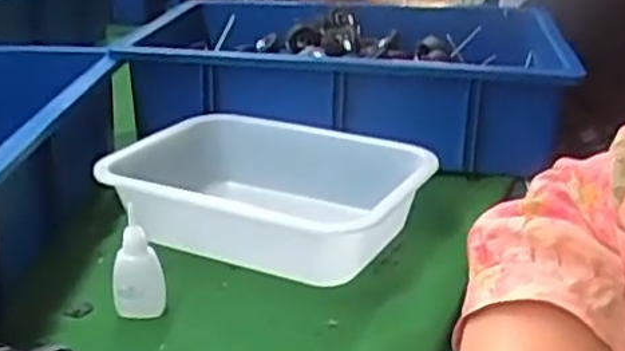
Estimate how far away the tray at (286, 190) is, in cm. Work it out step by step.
Edge pixels: (93, 168), (406, 222)
True span ~ 26.9 cm
Apparent span = sqrt((406 - 93)**2 + (222 - 168)**2) = 318 px
Focal length ~ 840 px
Depth = focal length * true span / apparent span = 840 * 26.9 / 318 = 71.1 cm
